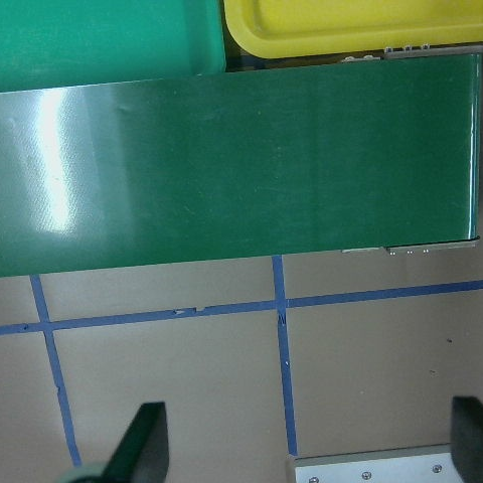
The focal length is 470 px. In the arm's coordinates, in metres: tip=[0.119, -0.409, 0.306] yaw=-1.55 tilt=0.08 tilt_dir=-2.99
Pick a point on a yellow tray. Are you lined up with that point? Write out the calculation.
Yellow tray: at (273, 29)
Where the gripper would land: (282, 254)
Offset right in the image ≈ -0.002 m
Offset up in the image ≈ 0.193 m
Image right, in the arm's axes = (cos(yaw), sin(yaw)) = (cos(-1.55), sin(-1.55)) = (0.021, -1.000)
Image up, in the arm's axes = (-sin(yaw), cos(yaw)) = (1.000, 0.021)
Move = offset right × image right + offset up × image up = -0.002 × (0.021, -1.000) + 0.193 × (1.000, 0.021) = (0.193, 0.006) m
Goal = tip + move = (0.119, -0.409) + (0.193, 0.006) = (0.312, -0.403) m
Distance to move = √(0.193² + 0.006²) = 0.193 m
Lined up (within 0.02 m)? 0.193 ≥ 0.02, so no
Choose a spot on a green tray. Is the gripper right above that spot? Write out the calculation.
Green tray: at (6, 44)
Where the gripper would land: (282, 254)
Offset right in the image ≈ -0.241 m
Offset up in the image ≈ 0.188 m
Image right, in the arm's axes = (cos(yaw), sin(yaw)) = (cos(-1.55), sin(-1.55)) = (0.021, -1.000)
Image up, in the arm's axes = (-sin(yaw), cos(yaw)) = (1.000, 0.021)
Move = offset right × image right + offset up × image up = -0.241 × (0.021, -1.000) + 0.188 × (1.000, 0.021) = (0.183, 0.245) m
Goal = tip + move = (0.119, -0.409) + (0.183, 0.245) = (0.302, -0.164) m
Distance to move = √(0.183² + 0.245²) = 0.306 m
Lined up (within 0.02 m)? 0.306 ≥ 0.02, so no
